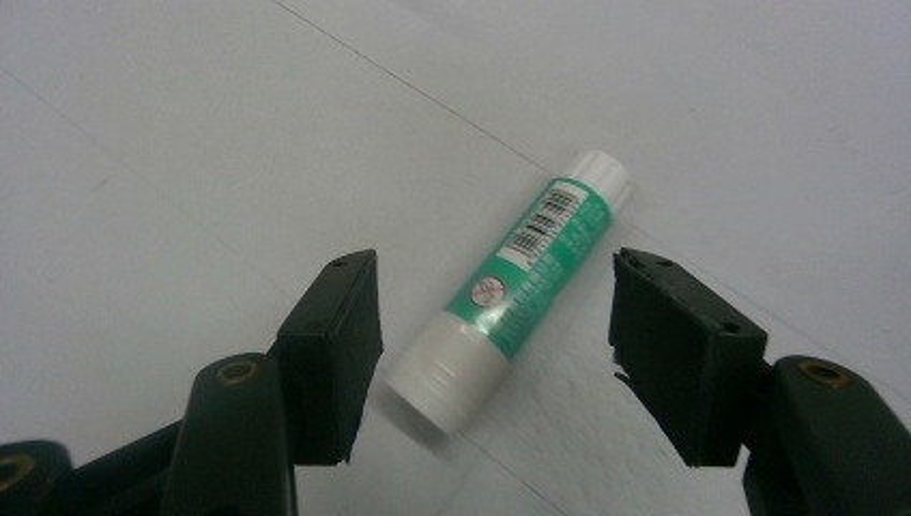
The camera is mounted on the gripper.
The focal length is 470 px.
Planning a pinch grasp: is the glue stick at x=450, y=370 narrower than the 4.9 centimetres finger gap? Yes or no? Yes
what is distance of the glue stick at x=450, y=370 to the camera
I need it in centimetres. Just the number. 12.5
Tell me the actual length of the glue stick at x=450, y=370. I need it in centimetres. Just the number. 9.5
